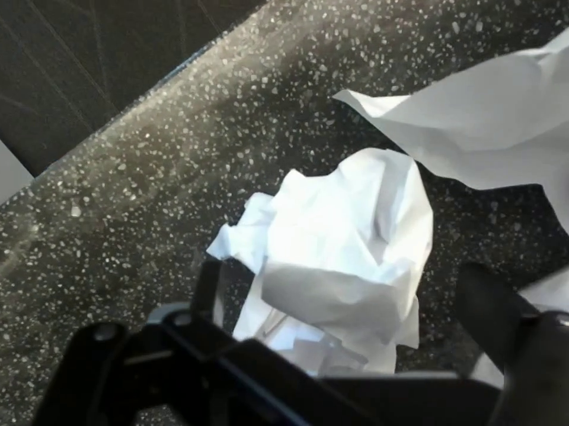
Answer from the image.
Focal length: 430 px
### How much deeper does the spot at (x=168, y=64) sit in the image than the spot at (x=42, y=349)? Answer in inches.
30.3 in

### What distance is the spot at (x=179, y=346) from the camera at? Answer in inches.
4.1 in

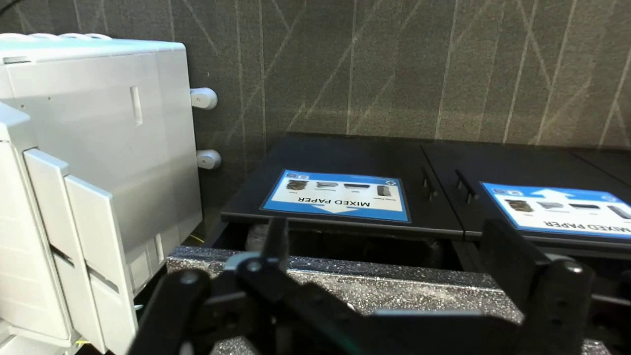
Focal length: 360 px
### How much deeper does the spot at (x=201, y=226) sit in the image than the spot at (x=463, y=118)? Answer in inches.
10.8 in

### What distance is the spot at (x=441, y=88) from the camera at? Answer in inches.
47.8 in

